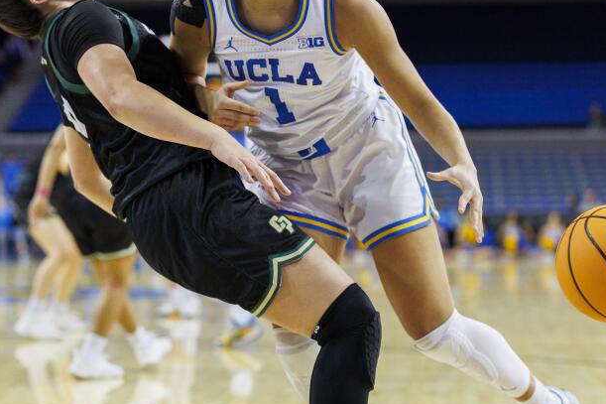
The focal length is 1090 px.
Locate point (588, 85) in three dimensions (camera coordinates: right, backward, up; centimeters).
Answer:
(709, -2709, 288)

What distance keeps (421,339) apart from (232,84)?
0.90 metres

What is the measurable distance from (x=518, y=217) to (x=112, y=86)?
65.5 feet

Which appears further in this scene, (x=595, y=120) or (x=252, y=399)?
(x=595, y=120)

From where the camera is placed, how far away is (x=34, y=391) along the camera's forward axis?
534 centimetres

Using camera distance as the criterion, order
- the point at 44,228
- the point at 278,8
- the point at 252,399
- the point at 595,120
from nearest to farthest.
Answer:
1. the point at 278,8
2. the point at 252,399
3. the point at 44,228
4. the point at 595,120

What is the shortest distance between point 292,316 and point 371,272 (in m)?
13.1

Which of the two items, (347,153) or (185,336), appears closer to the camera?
(347,153)

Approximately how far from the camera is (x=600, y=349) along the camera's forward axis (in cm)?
697

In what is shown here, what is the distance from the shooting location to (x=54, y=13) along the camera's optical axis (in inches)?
114

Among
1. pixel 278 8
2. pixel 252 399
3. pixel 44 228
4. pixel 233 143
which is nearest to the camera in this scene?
pixel 233 143

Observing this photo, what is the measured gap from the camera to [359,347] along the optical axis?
8.67 feet

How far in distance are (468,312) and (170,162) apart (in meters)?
6.94

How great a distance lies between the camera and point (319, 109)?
3096mm

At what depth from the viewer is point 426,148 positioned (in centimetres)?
2542

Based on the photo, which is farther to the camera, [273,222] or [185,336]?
[185,336]

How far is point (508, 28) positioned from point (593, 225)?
26.1 metres

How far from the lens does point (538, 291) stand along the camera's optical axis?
39.6ft

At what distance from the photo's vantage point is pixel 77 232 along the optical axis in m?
6.38

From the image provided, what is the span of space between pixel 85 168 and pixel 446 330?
1129 mm

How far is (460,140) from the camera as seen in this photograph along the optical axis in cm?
297

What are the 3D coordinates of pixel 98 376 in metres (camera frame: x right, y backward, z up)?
(-1.07, -5.72, -0.91)

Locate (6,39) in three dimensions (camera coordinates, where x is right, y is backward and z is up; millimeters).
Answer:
(-8023, -29608, 4400)
